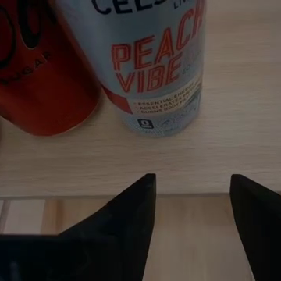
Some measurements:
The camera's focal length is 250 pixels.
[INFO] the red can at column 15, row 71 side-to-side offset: left 8.1 centimeters
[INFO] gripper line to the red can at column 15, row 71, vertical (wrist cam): up 4.7 centimeters
